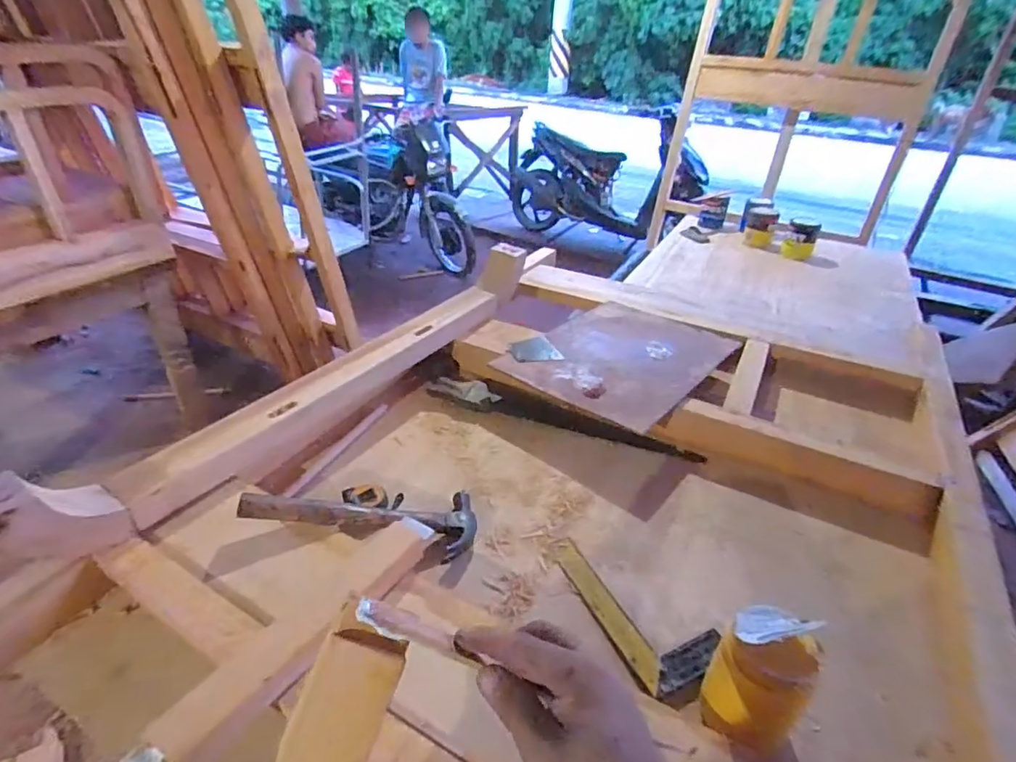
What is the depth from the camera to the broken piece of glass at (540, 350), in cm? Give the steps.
Edges: (508, 352), (559, 350)
Physical size across the view: about 10.6 cm
Size in the image = sqrt((559 - 508)^2 + (352 - 350)^2) = 51 px
Focal length: about 540 px
Distance = focal length * physical size / size in the image = 540 * 10.6 / 51 = 112.2 cm
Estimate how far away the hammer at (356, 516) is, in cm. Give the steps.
Edges: (236, 516), (476, 520)
Physical size across the view: about 34.5 cm
Size in the image = sqrt((476 - 236)^2 + (520 - 516)^2) = 240 px
Distance = focal length * physical size / size in the image = 540 * 34.5 / 240 = 77.6 cm
